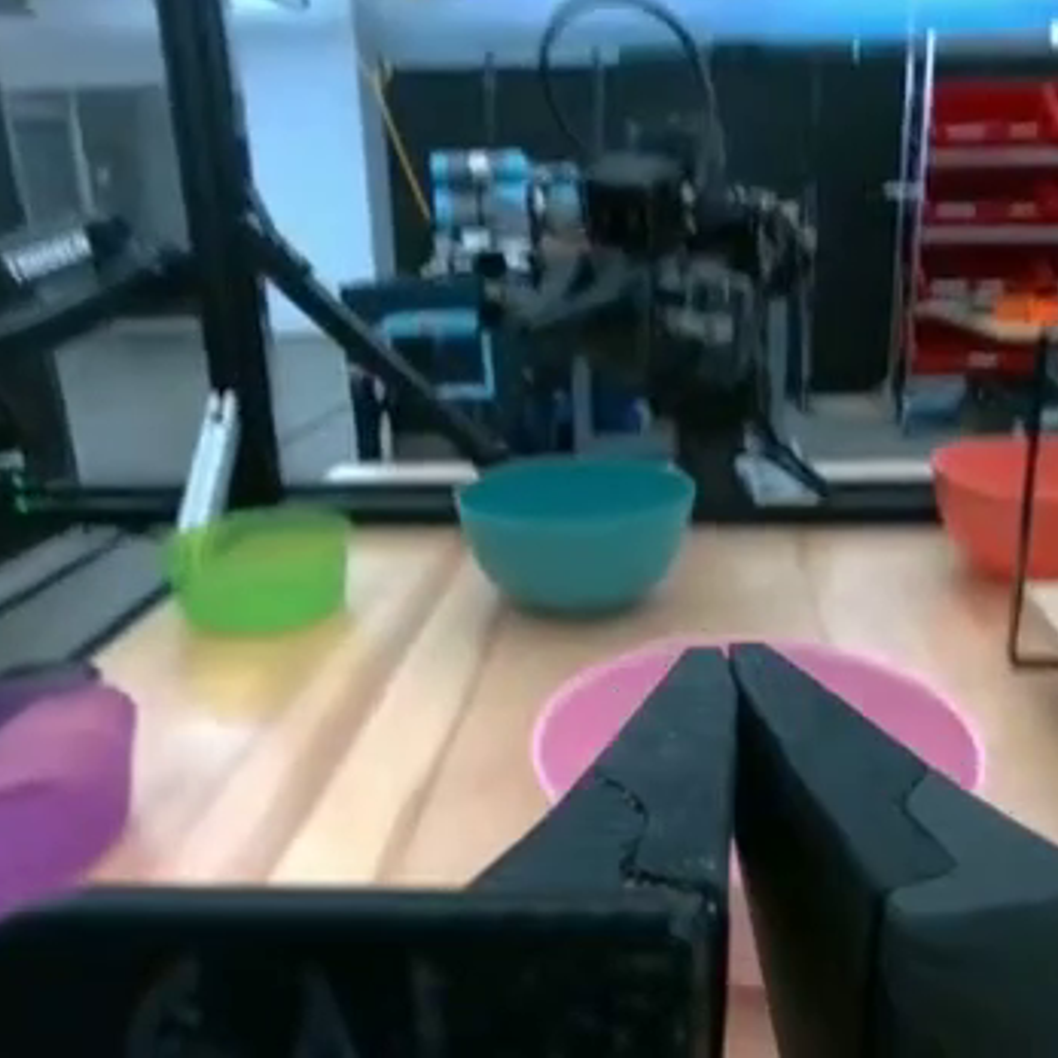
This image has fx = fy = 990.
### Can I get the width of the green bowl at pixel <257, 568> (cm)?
approx. 10.7 cm

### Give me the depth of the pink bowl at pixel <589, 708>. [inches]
approx. 14.5 in

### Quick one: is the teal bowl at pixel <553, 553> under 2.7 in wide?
no

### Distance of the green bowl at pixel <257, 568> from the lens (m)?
approx. 0.607 m

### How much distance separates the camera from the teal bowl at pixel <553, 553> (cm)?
approx. 56.7 cm

